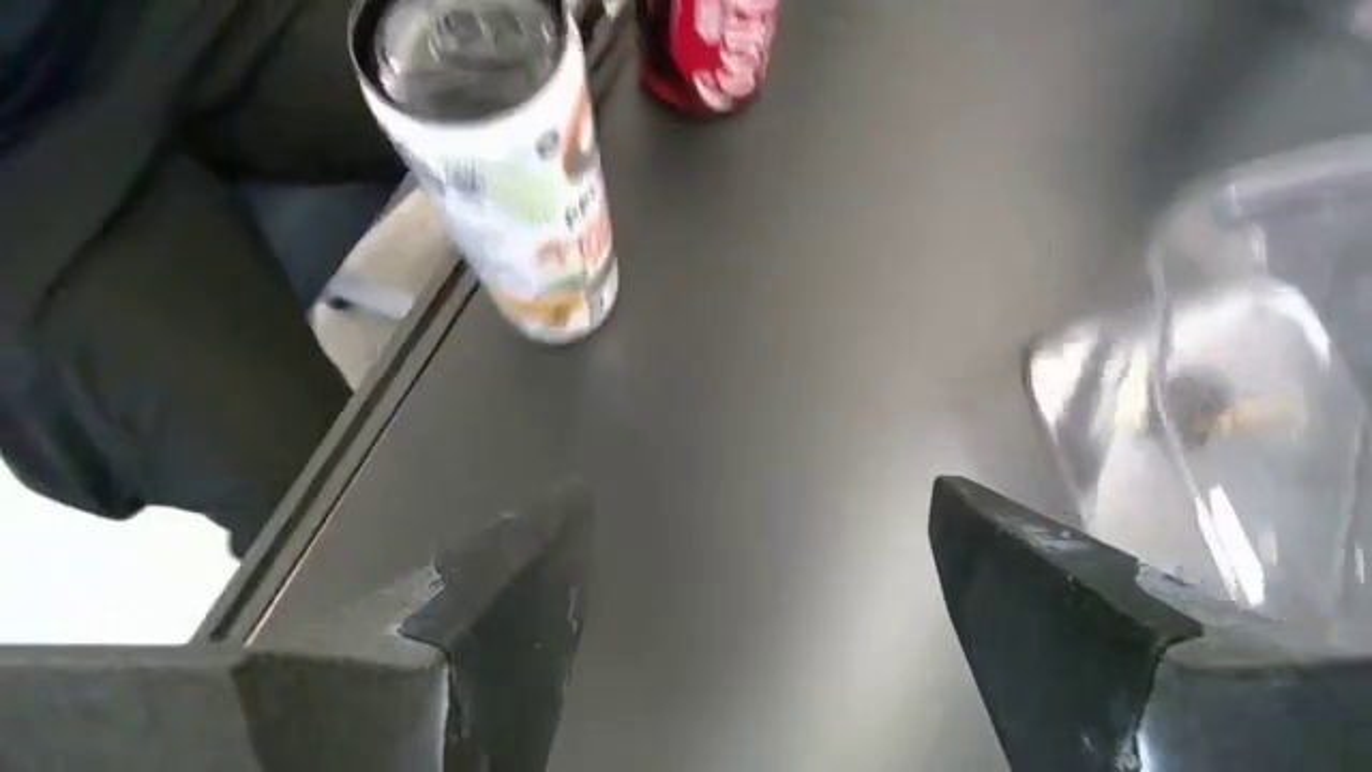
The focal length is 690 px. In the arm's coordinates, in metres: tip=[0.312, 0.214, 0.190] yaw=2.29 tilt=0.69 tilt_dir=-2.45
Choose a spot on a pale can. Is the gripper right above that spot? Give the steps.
Pale can: pixel (498, 168)
Going straight down, the gripper lands at: (711, 580)
Error right in the picture: about -0.062 m
Error up in the picture: about 0.097 m
Picture right, in the arm's axes = (cos(yaw), sin(yaw)) = (cos(2.29), sin(2.29)) = (-0.659, 0.752)
Picture up, in the arm's axes = (-sin(yaw), cos(yaw)) = (-0.752, -0.659)
Move = error right * picture right + error up * picture up = -0.062 * (-0.659, 0.752) + 0.097 * (-0.752, -0.659) = (-0.032, -0.111) m
Goal = tip + move = (0.312, 0.214) + (-0.032, -0.111) = (0.280, 0.103) m
Length of the move = sqrt((-0.032)^2 + (-0.111)^2) = 0.116 m
Lined up (within 0.02 m)? 0.116 >= 0.02, so no
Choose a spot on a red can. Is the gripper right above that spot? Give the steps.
Red can: pixel (708, 43)
Going straight down, the gripper lands at: (711, 580)
Error right in the picture: about -0.002 m
Error up in the picture: about 0.221 m
Picture right, in the arm's axes = (cos(yaw), sin(yaw)) = (cos(2.29), sin(2.29)) = (-0.659, 0.752)
Picture up, in the arm's axes = (-sin(yaw), cos(yaw)) = (-0.752, -0.659)
Move = error right * picture right + error up * picture up = -0.002 * (-0.659, 0.752) + 0.221 * (-0.752, -0.659) = (-0.165, -0.147) m
Goal = tip + move = (0.312, 0.214) + (-0.165, -0.147) = (0.147, 0.067) m
Length of the move = sqrt((-0.165)^2 + (-0.147)^2) = 0.221 m
Lined up (within 0.02 m)? 0.221 >= 0.02, so no
